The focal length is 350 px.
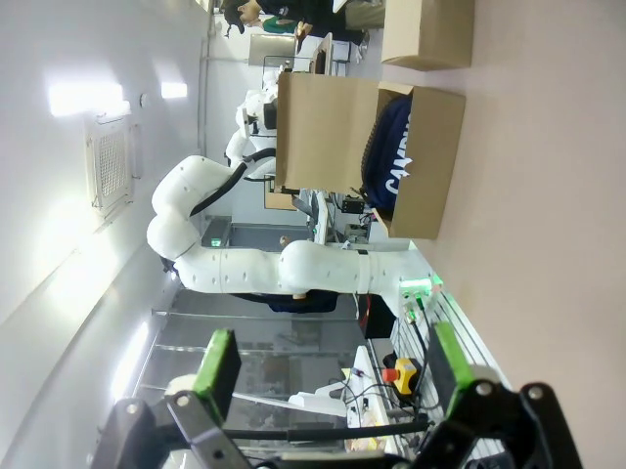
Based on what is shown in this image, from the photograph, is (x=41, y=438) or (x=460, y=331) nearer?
(x=460, y=331)

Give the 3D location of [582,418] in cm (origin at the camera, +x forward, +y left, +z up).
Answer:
(21.6, -23.9, -15.7)

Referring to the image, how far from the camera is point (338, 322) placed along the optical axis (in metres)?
4.507

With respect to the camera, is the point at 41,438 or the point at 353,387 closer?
the point at 353,387

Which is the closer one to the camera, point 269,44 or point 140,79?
point 140,79

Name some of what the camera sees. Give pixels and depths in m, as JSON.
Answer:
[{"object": "box", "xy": [430, 155], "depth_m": 0.494}]

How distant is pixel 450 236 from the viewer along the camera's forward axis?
51.2 centimetres

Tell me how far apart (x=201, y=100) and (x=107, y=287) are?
11.530 ft

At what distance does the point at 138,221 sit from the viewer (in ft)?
10.581

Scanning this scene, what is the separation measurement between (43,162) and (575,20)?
2.427 metres

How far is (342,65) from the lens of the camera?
477.0cm

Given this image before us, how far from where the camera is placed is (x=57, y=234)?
6.202 ft

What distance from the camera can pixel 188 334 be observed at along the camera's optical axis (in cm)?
387.9

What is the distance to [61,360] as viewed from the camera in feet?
6.391

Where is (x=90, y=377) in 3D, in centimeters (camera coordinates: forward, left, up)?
(230.0, 179.5, -109.9)

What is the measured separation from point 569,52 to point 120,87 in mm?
3183

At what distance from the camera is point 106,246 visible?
8.432 ft

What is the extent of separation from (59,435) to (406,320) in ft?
8.138
